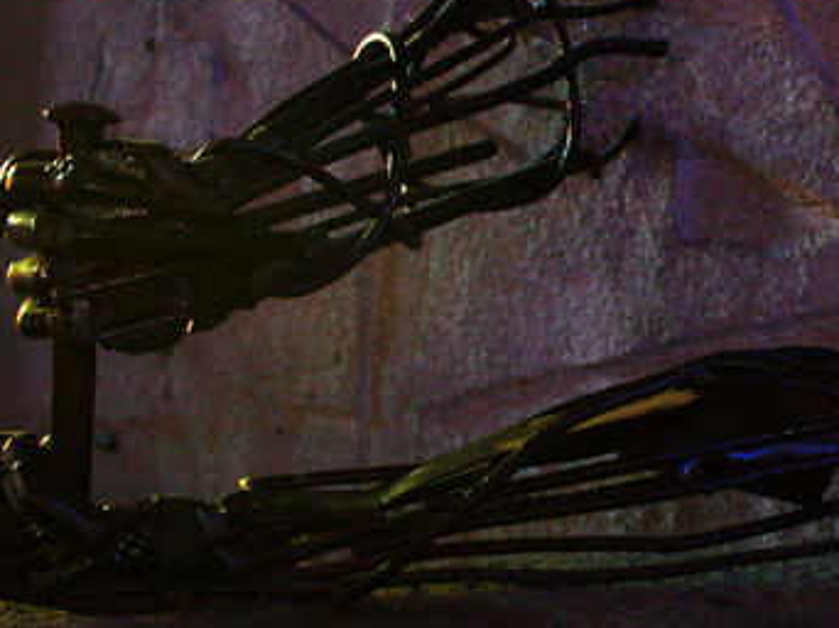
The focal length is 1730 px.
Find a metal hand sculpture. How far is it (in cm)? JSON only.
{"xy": [619, 447], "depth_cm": 74.5}
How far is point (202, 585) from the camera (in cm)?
73.2
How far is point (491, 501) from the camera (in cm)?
71.5
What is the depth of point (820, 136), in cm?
93.6
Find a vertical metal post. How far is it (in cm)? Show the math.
Position in the image: (67, 347)
Endpoints: (72, 494), (77, 101)
Span in pixels = √((77 − 72)² + (494 − 101)²) = 393 px
True span ≈ 17.3 cm
Distance = focal length × true span ÷ span in pixels = 1730 × 17.3 ÷ 393 = 76.2 cm
